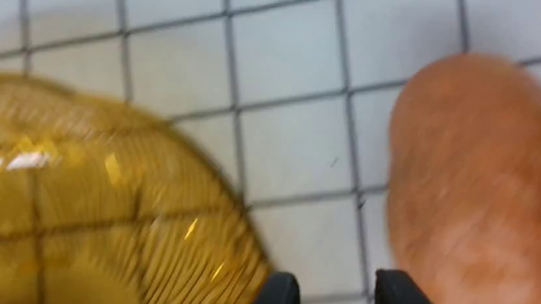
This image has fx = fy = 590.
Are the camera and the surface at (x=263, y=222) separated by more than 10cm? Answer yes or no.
yes
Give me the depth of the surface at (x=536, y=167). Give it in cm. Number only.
16.1
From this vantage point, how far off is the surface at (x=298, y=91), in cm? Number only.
24.0
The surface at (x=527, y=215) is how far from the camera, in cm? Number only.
15.9
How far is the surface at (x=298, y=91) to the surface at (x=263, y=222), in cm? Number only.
5.5
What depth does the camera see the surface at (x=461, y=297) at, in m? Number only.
0.168
